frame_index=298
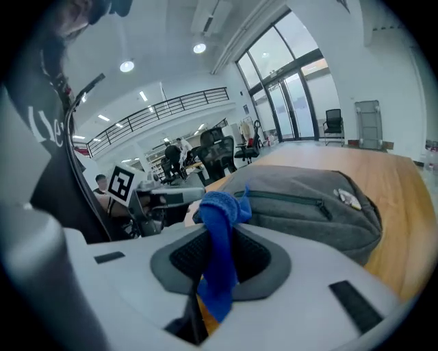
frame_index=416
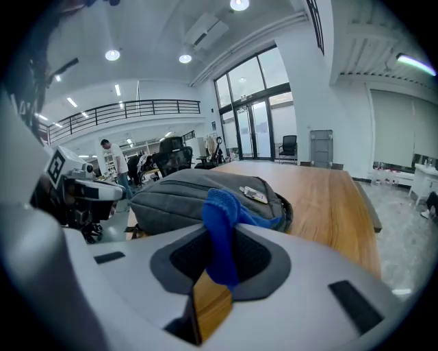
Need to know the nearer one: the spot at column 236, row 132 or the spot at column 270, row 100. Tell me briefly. The spot at column 270, row 100 is closest.
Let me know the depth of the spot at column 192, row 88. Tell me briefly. The camera is 5.15 m from the spot at column 192, row 88.
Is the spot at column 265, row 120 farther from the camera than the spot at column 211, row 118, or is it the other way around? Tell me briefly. That's the spot at column 211, row 118.
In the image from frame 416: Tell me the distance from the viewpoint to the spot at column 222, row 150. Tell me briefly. Somewhere near 5.40 m.
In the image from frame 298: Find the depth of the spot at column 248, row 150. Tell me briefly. Roughly 2.37 m from the viewpoint.
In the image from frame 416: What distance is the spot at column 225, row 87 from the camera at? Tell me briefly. It's about 4.34 m away.
